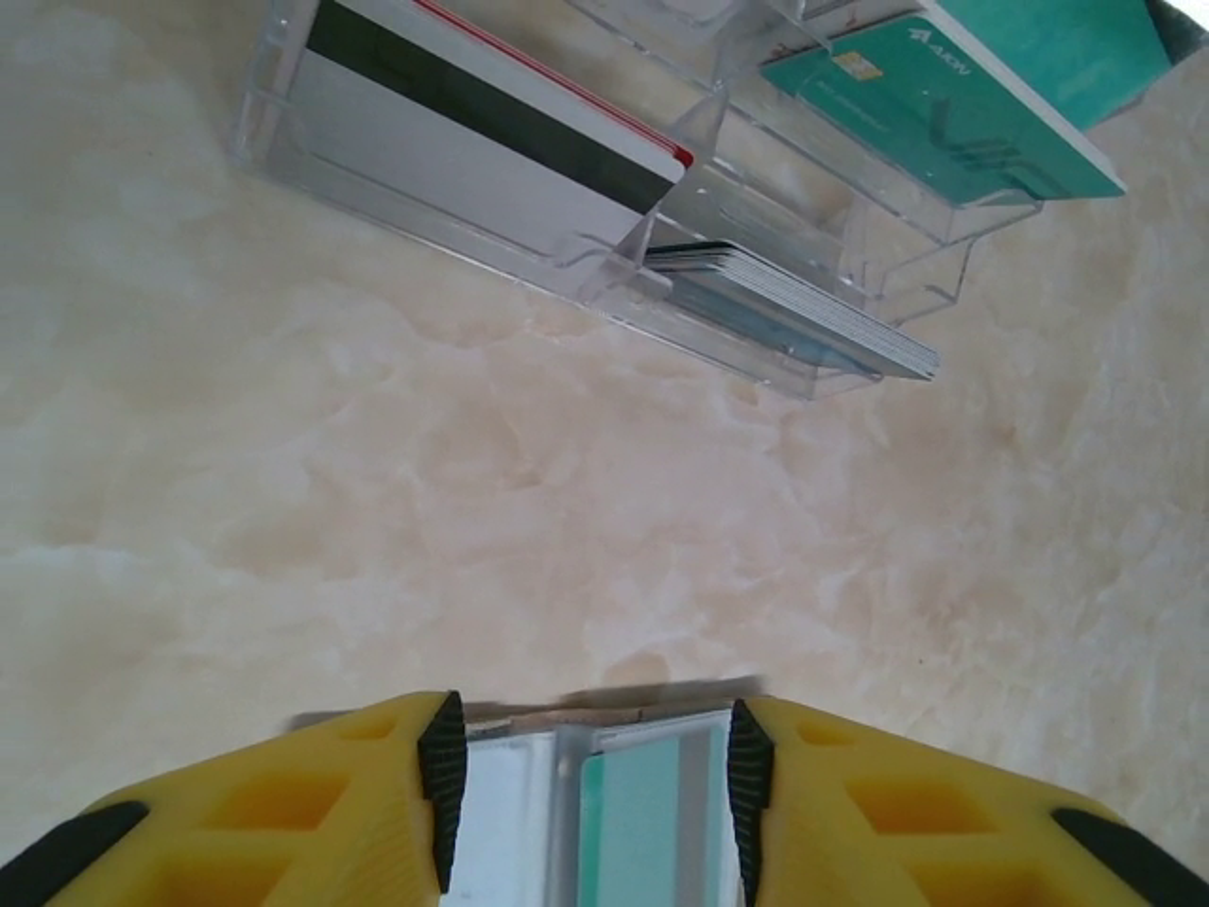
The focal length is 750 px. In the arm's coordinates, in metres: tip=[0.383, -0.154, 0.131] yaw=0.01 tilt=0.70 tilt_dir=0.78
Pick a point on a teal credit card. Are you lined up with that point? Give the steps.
Teal credit card: at (896, 84)
Going straight down, the gripper lands at: (364, 594)
Offset right in the picture ~ 0.100 m
Offset up in the picture ~ 0.124 m
Picture right, in the arm's axes = (cos(yaw), sin(yaw)) = (cos(0.01), sin(0.01)) = (1.000, 0.010)
Picture up, in the arm's axes = (-sin(yaw), cos(yaw)) = (-0.010, 1.000)
Move = offset right * picture right + offset up * picture up = 0.100 * (1.000, 0.010) + 0.124 * (-0.010, 1.000) = (0.099, 0.125) m
Goal = tip + move = (0.383, -0.154) + (0.099, 0.125) = (0.482, -0.029) m
Length of the move = sqrt(0.099**2 + 0.125**2) = 0.159 m
Lined up (within 0.02 m)? 0.159 >= 0.02, so no
